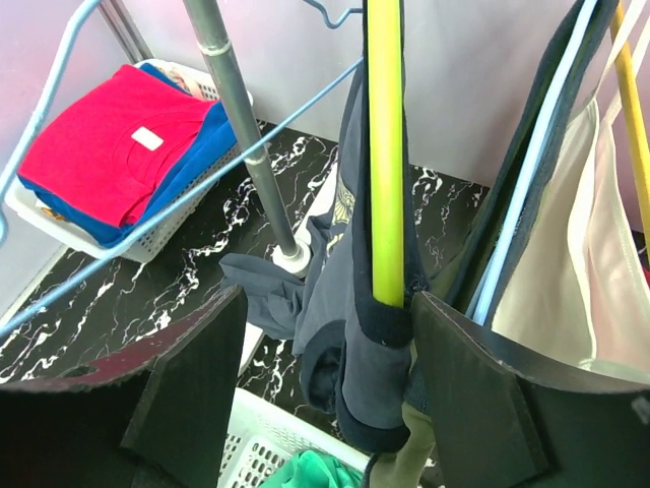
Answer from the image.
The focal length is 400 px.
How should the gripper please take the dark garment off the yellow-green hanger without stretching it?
Grip the fabric gently near the hanger and ease it off slowly, without tugging.
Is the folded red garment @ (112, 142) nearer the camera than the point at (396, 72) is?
No.
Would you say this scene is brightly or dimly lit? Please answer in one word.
Brightly
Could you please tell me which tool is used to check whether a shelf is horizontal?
A spirit level
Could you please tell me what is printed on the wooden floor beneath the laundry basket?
The floor isn't wooden; it is black with white marble-like veining.
